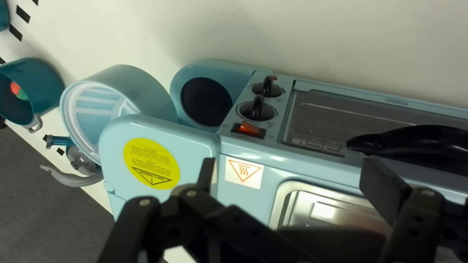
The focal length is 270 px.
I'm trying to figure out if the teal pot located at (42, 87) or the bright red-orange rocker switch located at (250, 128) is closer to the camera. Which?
the bright red-orange rocker switch

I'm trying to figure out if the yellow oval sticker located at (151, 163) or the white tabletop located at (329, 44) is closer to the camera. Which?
the yellow oval sticker

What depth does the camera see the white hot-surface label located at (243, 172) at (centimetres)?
24.7 centimetres

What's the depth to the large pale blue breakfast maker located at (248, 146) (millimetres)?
231 millimetres

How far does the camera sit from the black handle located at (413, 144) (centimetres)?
22.5 centimetres

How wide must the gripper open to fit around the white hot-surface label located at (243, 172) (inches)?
1.4 inches

